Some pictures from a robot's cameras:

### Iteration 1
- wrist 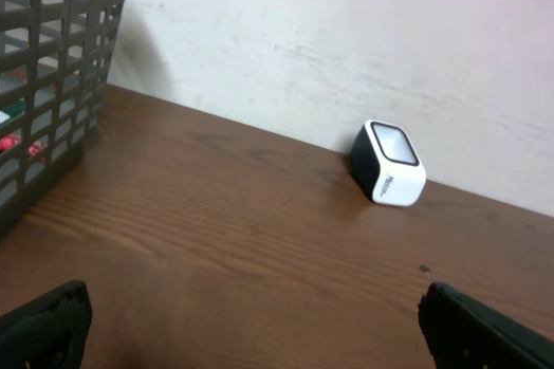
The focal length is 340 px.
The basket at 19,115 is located 21.8 cm from the end effector's fingertips.

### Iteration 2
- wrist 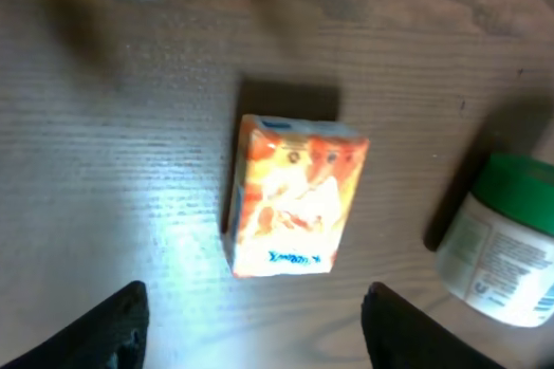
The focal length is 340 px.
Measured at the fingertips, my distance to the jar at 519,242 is 16.1 cm.

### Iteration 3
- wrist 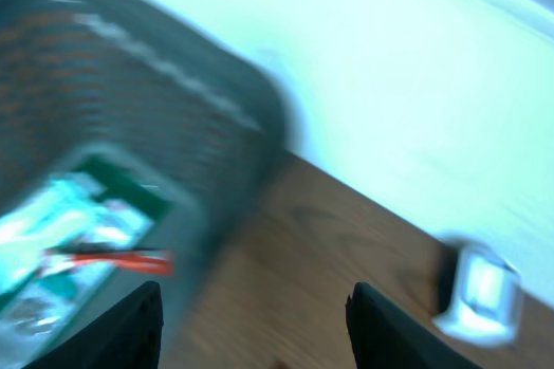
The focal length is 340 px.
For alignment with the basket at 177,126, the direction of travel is left.
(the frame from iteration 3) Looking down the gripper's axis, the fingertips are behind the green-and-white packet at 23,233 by 27.8 cm.
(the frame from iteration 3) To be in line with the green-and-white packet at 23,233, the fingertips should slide 28.5 cm left.
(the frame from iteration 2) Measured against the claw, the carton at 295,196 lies right.
